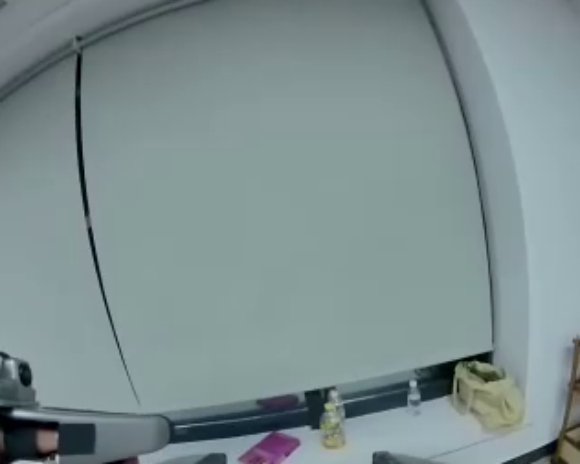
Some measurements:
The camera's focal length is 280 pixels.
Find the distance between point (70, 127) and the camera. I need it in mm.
The depth is 1239 millimeters.

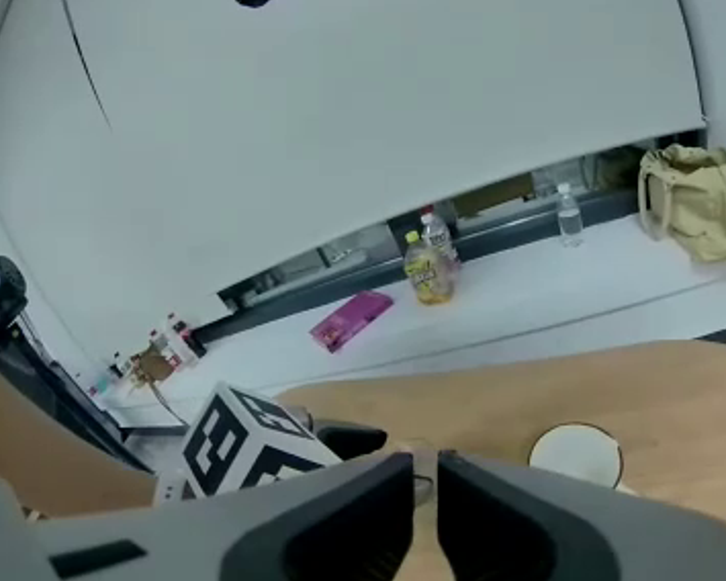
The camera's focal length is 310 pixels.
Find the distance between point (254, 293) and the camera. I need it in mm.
The depth is 1541 millimeters.

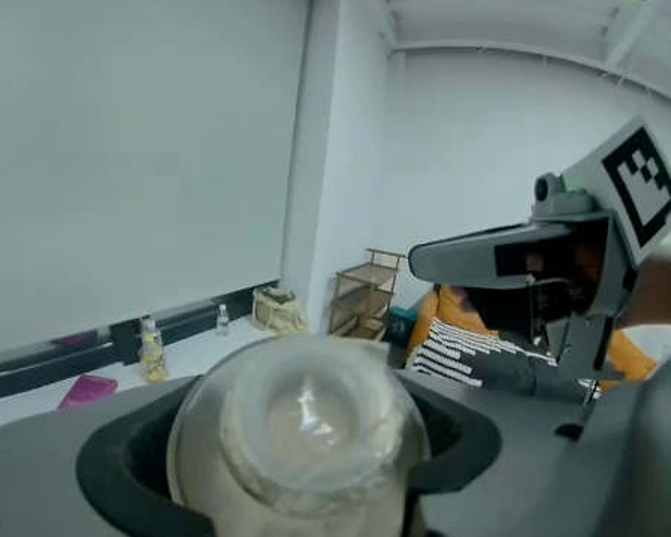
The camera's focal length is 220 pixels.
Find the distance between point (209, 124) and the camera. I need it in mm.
The depth is 745 millimeters.

